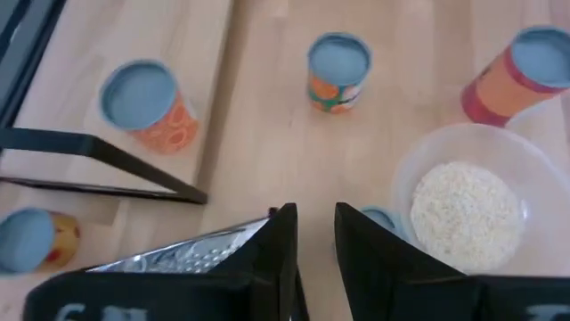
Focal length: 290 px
Operator: The bowl at (472,214) — depth?
Robot: 0.281 m.
Operator: depth from camera for the yellow can at (31,239)
Robot: 0.272 m.
Operator: What is the depth value of the spot at pixel (492,160)?
Robot: 0.286 m.
Operator: I'd like the distance from the camera to the spot at pixel (276,163).
Robot: 0.317 m.
Operator: How far off is the spot at pixel (313,36) from whoever took this picture?
Robot: 0.369 m.
Operator: How far does the camera sit from the spot at pixel (370,168)?
Robot: 0.312 m.
Operator: What is the depth value of the spot at pixel (235,186)?
Robot: 0.310 m.
